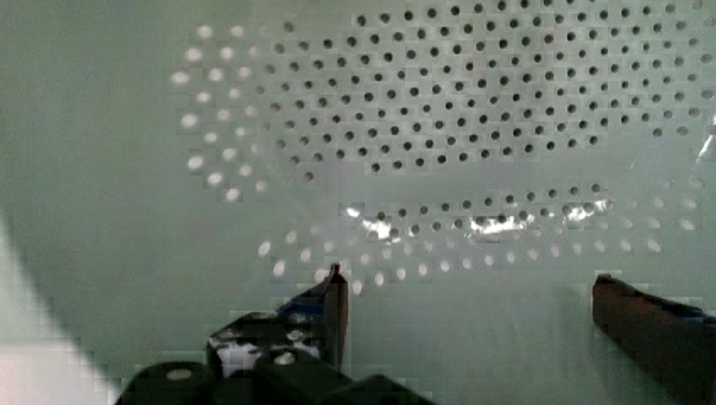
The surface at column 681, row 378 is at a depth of 12.4 cm.
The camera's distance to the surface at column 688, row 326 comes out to 12.3 cm.
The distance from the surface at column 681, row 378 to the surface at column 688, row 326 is 1.3 cm.
